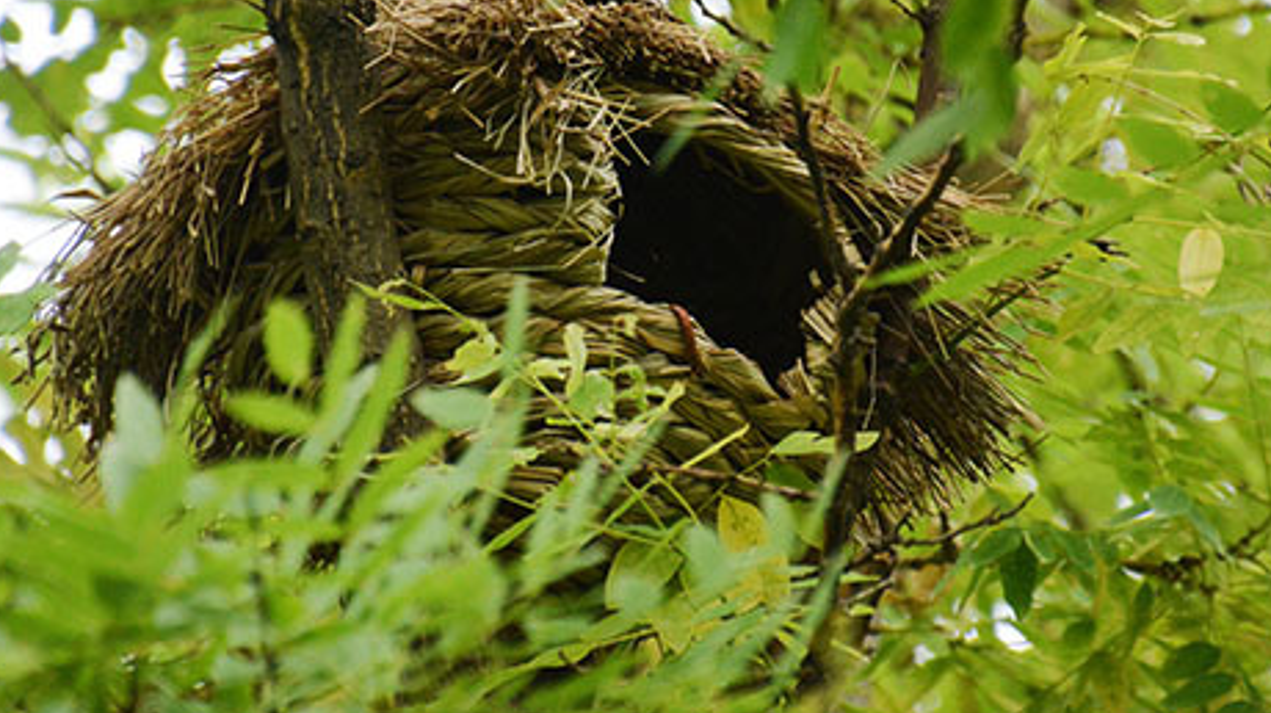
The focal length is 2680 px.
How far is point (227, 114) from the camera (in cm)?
102.9
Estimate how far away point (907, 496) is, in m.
1.091
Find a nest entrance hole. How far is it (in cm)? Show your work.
Pixel: (717, 250)
Endpoints: (620, 158), (802, 335)
Size in the image = sqrt((802 - 620)^2 + (335 - 158)^2) = 254 px
Physical size ≈ 11.0 cm
Distance = focal length * physical size / size in the image = 2680 * 11.0 / 254 = 116.1 cm
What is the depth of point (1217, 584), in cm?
113.8
